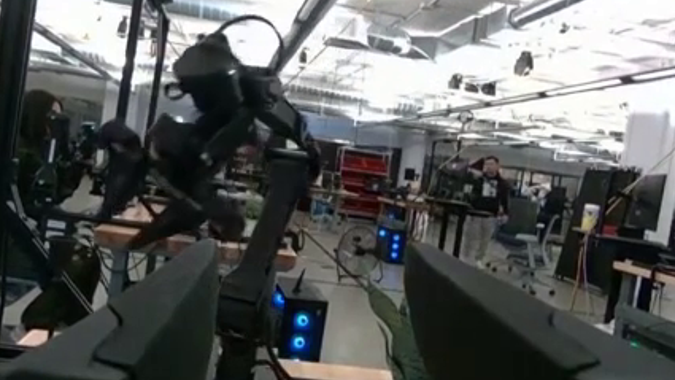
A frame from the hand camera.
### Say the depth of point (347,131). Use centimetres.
The camera is 591.3 centimetres from point (347,131).

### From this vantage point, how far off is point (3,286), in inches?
25.8 inches from the camera.

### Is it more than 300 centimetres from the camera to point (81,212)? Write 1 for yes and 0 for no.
0

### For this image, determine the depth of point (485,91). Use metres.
Maybe 5.809 metres.

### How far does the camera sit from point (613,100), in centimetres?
570.9 centimetres from the camera.

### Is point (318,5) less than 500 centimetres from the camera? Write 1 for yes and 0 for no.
1

